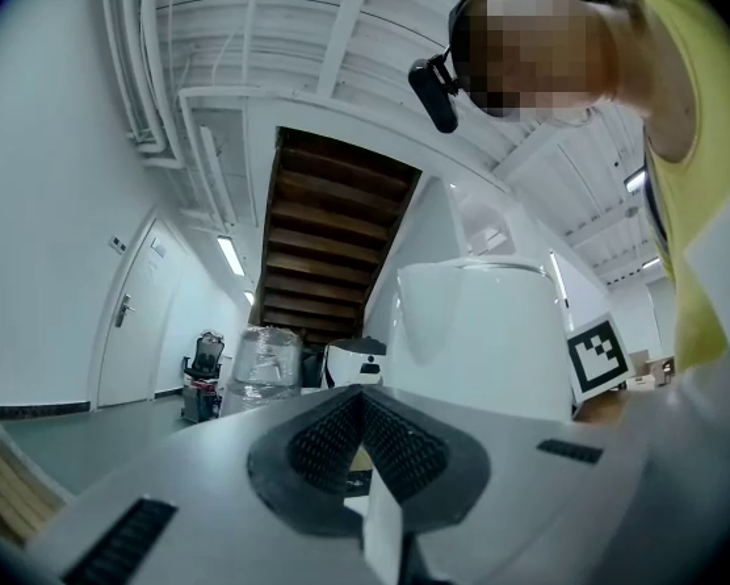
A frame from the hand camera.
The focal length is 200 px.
The spot at pixel (x=254, y=210) is at a depth of 199 centimetres.
The spot at pixel (x=223, y=412) is at a depth of 114 centimetres.
The spot at pixel (x=348, y=214) is at a depth of 188 centimetres.
